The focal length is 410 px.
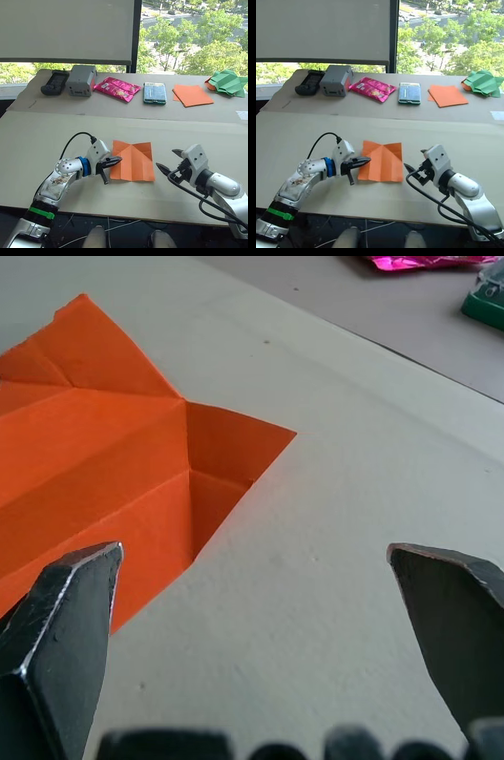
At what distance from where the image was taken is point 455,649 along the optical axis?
3.14 inches

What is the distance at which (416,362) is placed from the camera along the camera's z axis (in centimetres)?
25.5

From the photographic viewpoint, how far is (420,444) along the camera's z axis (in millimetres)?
206

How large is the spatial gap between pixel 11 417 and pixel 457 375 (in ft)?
0.810

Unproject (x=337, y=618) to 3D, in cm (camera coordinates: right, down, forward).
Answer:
(3.0, 3.8, 14.4)

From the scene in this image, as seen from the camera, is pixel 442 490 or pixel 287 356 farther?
pixel 287 356

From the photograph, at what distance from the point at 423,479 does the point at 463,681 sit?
0.421 ft

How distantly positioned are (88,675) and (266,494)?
0.370 ft

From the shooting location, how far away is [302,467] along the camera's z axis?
188mm

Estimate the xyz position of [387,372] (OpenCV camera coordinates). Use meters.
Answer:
(0.079, -0.080, 0.245)

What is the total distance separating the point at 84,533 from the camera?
6.35 inches

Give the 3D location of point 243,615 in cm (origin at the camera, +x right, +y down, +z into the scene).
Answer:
(-0.3, 3.7, 14.0)

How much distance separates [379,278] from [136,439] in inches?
10.18

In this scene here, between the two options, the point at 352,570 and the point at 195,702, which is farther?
the point at 352,570

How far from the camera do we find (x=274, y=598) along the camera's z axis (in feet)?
0.478

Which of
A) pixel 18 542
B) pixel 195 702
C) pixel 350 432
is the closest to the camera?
pixel 195 702

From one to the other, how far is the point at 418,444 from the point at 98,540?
156 millimetres

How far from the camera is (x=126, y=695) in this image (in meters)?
0.120

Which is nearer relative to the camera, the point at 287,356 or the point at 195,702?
the point at 195,702

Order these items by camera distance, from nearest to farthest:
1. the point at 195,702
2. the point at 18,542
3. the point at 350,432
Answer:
the point at 195,702
the point at 18,542
the point at 350,432

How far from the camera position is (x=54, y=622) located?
0.064 metres

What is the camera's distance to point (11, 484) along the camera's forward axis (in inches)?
6.64

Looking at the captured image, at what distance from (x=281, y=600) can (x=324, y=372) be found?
147 mm
